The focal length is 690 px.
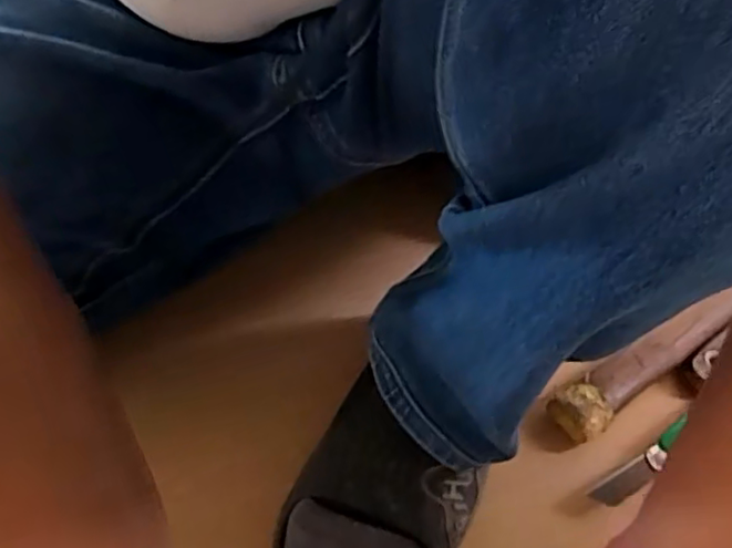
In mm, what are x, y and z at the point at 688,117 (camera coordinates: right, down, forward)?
(65, -30, 141)

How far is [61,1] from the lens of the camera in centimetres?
42.4

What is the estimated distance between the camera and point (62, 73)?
0.412 m

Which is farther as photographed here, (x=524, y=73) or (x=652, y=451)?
(x=652, y=451)

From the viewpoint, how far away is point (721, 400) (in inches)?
11.23

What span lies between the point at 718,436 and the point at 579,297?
11.8 cm

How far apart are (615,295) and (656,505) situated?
137mm

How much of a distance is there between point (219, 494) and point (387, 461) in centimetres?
12.3

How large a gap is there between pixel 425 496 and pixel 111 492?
0.617 feet

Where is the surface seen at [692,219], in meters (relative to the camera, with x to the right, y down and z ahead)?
(0.080, -0.012, 0.168)

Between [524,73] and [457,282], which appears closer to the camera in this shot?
[524,73]

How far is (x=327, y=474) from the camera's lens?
1.329 ft

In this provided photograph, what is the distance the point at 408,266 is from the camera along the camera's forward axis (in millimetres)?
559

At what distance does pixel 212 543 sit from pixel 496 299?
26.7 centimetres

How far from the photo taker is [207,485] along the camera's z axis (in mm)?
442

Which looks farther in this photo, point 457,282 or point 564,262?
point 457,282

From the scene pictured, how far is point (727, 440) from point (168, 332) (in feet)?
1.179

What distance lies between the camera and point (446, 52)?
20.6 centimetres

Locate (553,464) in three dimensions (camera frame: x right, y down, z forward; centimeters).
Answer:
(12.8, 13.2, 45.0)

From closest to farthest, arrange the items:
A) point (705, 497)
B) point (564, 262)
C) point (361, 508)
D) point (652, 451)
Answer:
point (564, 262) < point (705, 497) < point (361, 508) < point (652, 451)

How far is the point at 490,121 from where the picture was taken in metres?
0.199

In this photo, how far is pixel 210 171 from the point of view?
43.1 cm

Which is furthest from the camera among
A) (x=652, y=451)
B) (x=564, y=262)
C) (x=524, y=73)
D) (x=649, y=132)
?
(x=652, y=451)
